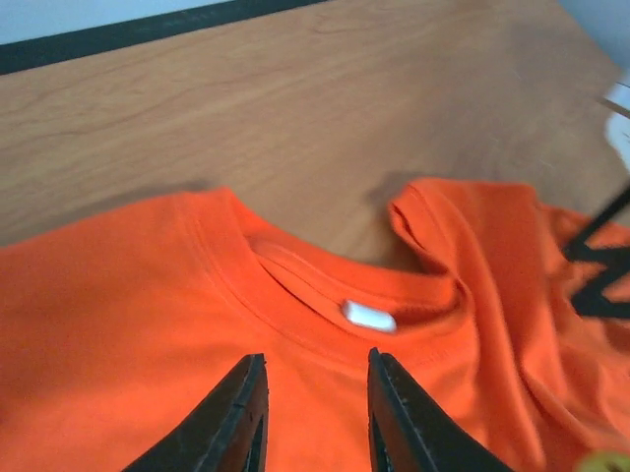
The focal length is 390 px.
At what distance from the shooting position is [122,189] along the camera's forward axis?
0.590 ft

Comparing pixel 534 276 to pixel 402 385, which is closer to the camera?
pixel 402 385

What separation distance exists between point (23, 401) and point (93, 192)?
0.288 ft

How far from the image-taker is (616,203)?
0.256 metres

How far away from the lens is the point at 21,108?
0.177 m

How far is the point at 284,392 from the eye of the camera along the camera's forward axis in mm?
169

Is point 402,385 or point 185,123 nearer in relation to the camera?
point 402,385

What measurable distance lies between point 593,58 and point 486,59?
0.666ft

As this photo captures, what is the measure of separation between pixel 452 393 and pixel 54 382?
0.176m

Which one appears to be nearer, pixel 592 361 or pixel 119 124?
pixel 119 124

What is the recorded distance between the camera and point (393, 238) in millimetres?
229

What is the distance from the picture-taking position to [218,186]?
199 millimetres

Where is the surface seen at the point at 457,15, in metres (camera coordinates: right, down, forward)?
(0.139, -0.213, 0.366)

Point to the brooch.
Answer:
[603, 462]

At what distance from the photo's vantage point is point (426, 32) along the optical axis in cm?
33.1

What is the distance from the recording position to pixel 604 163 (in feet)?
1.187

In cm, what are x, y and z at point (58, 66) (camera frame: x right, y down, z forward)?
(-12.8, -8.6, 19.2)

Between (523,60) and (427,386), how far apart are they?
351 mm
